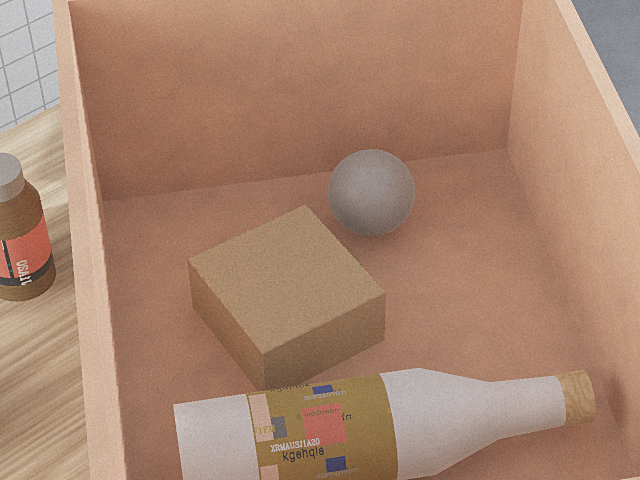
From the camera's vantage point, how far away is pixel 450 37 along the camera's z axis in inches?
35.69

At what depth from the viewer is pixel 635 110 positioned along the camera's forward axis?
6.987ft

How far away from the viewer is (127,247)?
926 mm

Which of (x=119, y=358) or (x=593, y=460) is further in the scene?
(x=119, y=358)

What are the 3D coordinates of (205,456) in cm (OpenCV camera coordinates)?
(-6.0, 11.4, 74.6)

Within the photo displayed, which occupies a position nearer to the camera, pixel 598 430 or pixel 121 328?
pixel 598 430

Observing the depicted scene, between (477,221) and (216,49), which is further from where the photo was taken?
(477,221)

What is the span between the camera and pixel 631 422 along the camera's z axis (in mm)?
796

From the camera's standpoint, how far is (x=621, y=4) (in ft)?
7.580

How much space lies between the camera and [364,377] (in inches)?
30.75

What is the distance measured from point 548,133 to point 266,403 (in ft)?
0.850

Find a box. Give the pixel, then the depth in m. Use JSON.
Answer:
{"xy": [287, 300], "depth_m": 0.831}

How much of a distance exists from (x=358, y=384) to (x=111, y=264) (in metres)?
0.221

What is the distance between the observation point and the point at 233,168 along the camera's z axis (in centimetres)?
95.5

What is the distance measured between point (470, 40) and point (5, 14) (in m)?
0.547

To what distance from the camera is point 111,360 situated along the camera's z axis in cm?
75.6

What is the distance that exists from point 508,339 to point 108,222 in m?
0.277

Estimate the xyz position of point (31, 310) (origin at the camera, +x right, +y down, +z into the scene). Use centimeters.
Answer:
(-18.2, 4.5, 89.3)
